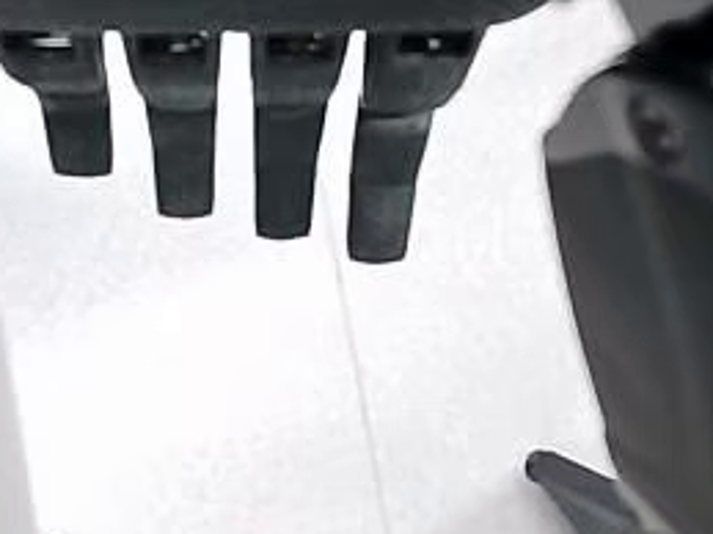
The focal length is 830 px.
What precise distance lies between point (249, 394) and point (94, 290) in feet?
0.493

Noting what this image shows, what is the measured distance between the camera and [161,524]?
2.056 feet

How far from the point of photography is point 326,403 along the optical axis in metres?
0.691

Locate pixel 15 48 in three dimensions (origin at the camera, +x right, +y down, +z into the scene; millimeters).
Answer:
(-46, -30, 110)

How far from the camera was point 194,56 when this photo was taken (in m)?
0.124

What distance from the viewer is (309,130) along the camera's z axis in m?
0.144

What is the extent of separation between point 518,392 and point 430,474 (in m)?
0.112

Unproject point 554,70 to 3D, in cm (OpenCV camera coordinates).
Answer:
(16.8, -17.1, 77.2)

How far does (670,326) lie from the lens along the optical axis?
0.075 metres

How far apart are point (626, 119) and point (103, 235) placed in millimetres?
557

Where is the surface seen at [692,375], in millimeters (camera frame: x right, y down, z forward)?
(28, 9, 76)

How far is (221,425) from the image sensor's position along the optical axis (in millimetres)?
646

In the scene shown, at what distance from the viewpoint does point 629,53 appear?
0.069m

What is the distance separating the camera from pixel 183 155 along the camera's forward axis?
154 mm

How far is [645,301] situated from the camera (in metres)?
0.077
